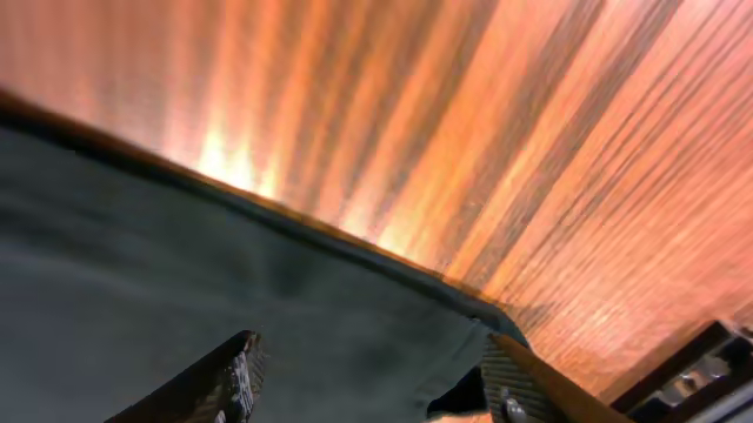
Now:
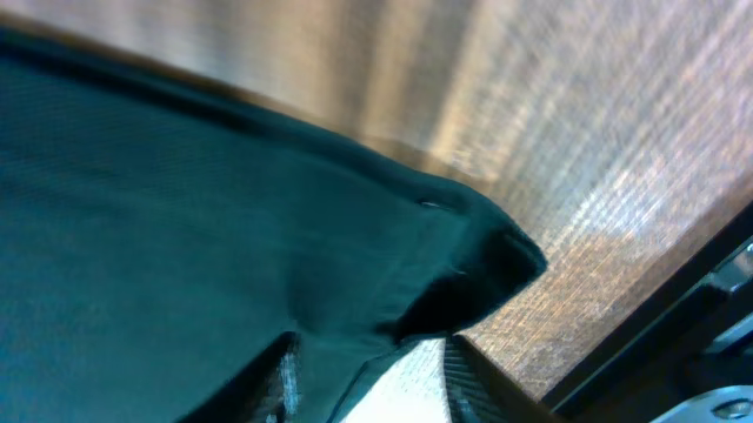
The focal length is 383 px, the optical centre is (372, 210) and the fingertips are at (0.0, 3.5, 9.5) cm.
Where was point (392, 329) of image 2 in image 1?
[426, 405]
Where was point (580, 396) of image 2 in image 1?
out of view
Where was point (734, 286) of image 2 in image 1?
[675, 403]
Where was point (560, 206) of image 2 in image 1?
[559, 332]
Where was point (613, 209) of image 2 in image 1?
[594, 338]
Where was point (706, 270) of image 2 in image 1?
[655, 388]
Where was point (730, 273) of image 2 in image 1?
[672, 393]
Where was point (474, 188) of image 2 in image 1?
[507, 313]
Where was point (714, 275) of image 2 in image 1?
[661, 392]
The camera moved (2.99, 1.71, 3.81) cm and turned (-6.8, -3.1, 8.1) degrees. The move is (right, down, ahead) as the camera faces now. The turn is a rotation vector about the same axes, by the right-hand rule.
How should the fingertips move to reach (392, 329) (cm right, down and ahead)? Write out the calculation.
In image 1: (426, 405)
Lens distortion: small
Without the rotation = (426, 405) rotated by (6.8, 3.1, -8.1) degrees = (467, 342)
Parallax in x = 467 - 392 = 75 px
Pixels from centre = 467 - 372 = 95 px
Depth = (focal length * move right - pixels from centre * move ahead) / parallax = (383 * 2.99 - 95 * 3.81) / 75 = (1145.17 - 361.95) / 75 = 783.22 / 75 = 10.4 cm
Right of the camera = (x - centre x) * depth / focal length = (392 - 372) * 10.4 / 383 = 0.5 cm
Down from the camera = (y - centre y) * depth / focal length = (329 - 210) * 10.4 / 383 = 3.2 cm
Offset = (right, down, depth) - fingertips = (0.5, 3.2, 10.4) - (0.0, 3.5, 9.5) = (0.5, -0.3, 0.9) cm
Would the fingertips close on that exact spot? maybe
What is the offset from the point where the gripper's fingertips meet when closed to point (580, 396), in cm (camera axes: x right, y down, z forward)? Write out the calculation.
In image 1: out of view, so can't triangulate
Depth by eye ≈ 14.1 cm
Right of the camera ≈ 7.7 cm
Down from the camera ≈ 7.0 cm
Offset = (right, down, depth) - fingertips = (7.7, 7.0, 14.1) - (0.0, 3.5, 9.5) = (7.7, 3.5, 4.6) cm
Would the fingertips close on that exact spot? no
